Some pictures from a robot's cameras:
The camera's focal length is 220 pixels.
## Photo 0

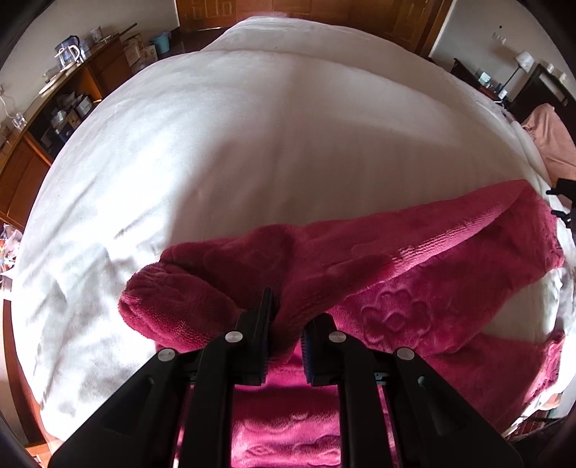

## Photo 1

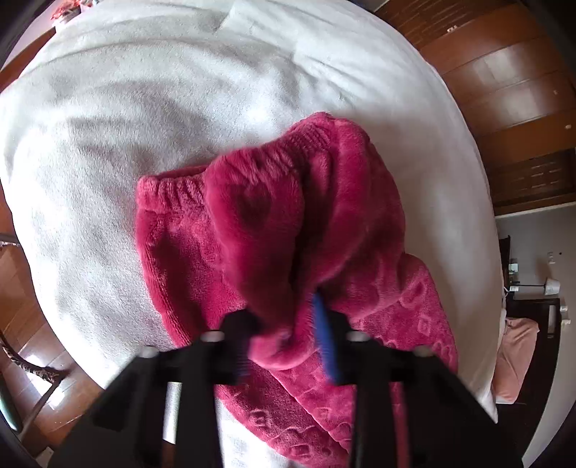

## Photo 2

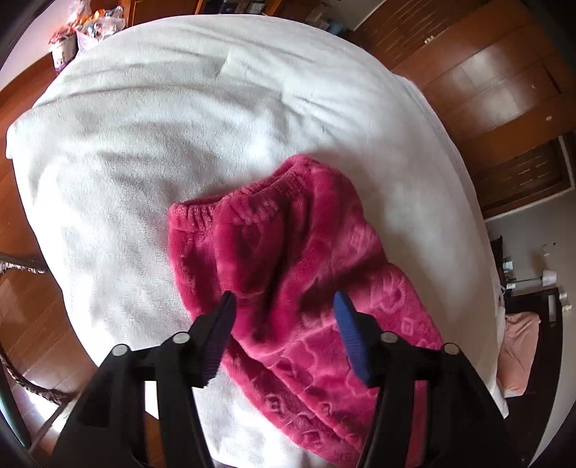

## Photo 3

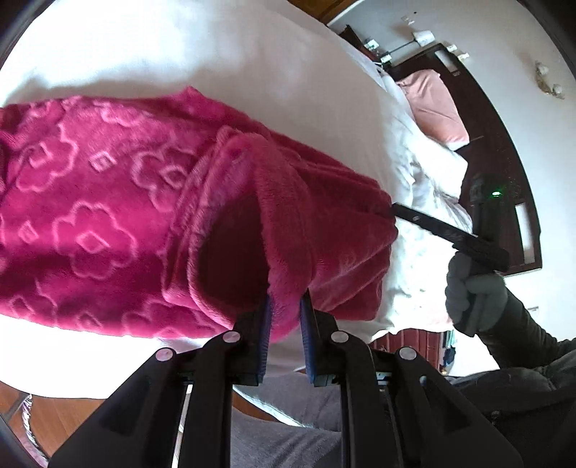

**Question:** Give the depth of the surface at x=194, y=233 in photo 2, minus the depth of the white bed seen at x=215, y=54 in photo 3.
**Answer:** -37 mm

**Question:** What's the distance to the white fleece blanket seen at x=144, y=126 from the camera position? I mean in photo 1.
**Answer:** 148 mm

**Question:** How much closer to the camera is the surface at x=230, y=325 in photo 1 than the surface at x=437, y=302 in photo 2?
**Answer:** 263 mm

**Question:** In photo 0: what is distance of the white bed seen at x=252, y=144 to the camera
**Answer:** 246 mm

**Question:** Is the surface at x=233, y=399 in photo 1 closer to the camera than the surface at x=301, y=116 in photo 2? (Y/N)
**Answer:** Y

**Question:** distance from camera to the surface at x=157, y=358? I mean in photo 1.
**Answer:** 65 mm

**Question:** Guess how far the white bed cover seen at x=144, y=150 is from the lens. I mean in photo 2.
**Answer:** 194 mm

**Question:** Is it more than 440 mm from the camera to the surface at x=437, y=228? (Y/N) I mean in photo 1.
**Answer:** N

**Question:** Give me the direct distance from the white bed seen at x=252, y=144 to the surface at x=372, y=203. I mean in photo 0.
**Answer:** 156 mm

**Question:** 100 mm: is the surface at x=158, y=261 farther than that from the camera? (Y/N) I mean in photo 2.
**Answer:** Y

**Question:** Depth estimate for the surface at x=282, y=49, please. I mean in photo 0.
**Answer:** 312 mm

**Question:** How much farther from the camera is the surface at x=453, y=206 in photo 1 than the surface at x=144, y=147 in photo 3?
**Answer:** 146 mm

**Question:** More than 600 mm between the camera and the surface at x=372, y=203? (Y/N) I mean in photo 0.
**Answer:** N

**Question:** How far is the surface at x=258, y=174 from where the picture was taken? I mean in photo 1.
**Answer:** 113 mm

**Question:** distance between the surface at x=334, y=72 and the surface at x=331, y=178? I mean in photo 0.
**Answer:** 208 mm

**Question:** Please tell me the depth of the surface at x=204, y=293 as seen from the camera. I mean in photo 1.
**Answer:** 162 mm

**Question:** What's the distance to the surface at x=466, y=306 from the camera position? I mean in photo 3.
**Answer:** 257 mm

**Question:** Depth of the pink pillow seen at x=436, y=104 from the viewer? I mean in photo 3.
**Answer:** 1126 mm

